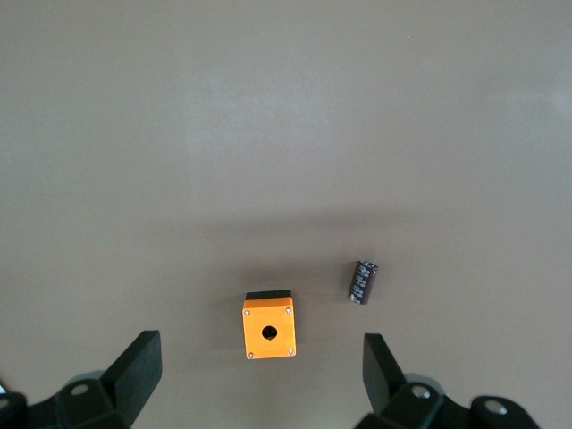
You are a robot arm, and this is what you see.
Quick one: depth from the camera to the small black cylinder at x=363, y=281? The small black cylinder at x=363, y=281 lies at roughly 52.7 centimetres from the camera.
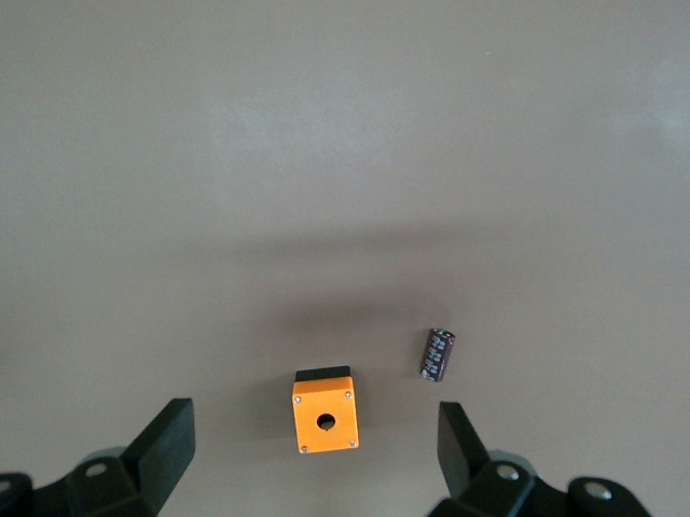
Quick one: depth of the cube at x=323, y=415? The cube at x=323, y=415 lies at roughly 49.9 centimetres from the camera.
